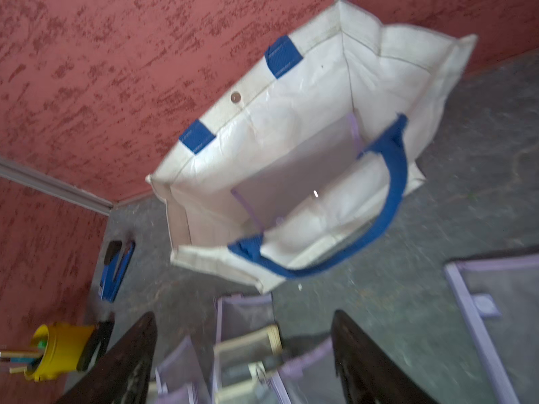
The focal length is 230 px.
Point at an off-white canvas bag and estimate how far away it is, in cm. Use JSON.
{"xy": [305, 115], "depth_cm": 33.9}
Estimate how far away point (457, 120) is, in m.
0.352
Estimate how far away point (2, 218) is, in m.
0.610
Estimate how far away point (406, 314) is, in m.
0.302
